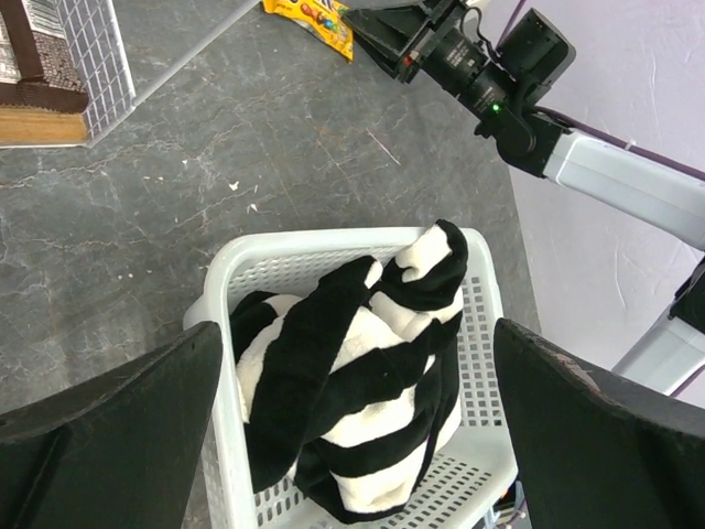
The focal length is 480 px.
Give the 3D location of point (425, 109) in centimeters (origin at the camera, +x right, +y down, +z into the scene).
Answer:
(10.2, -21.6, 66.1)

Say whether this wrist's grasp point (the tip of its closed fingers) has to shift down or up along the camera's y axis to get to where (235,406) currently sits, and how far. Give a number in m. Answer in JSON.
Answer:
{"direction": "down", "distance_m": 0.058}

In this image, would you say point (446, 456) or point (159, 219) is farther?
point (446, 456)

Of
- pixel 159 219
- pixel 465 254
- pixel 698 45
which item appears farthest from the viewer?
pixel 698 45

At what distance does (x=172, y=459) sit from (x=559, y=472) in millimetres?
84

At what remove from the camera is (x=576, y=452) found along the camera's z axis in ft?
0.290

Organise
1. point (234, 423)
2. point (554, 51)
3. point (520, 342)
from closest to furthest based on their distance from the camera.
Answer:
point (520, 342)
point (234, 423)
point (554, 51)

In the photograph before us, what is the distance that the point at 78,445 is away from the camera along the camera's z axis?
0.241 feet

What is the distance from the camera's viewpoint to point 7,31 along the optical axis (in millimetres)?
266

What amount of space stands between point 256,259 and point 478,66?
0.368m

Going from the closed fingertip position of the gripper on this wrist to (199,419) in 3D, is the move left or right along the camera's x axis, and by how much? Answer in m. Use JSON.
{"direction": "left", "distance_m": 0.041}

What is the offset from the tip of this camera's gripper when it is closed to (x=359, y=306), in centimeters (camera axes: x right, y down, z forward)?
(0.5, 1.2, 20.3)

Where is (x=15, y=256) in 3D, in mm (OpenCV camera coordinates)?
(-199, -5, 283)

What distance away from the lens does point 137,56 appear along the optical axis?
14.05 inches

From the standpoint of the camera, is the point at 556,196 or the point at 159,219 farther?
the point at 556,196

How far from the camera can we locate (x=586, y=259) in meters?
0.830

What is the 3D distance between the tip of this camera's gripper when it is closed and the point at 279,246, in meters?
0.159

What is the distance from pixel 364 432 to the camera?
1.176ft

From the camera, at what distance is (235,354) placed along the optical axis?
323 mm

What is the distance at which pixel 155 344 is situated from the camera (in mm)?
338

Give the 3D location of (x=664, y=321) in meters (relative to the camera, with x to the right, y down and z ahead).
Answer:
(0.319, 0.058, 0.477)

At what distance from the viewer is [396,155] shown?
0.593 meters

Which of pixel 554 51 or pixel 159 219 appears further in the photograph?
pixel 554 51

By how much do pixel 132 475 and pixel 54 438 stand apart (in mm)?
28

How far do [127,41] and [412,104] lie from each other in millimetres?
382

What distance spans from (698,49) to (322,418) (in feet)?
2.528

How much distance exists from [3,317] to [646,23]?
89.1 cm
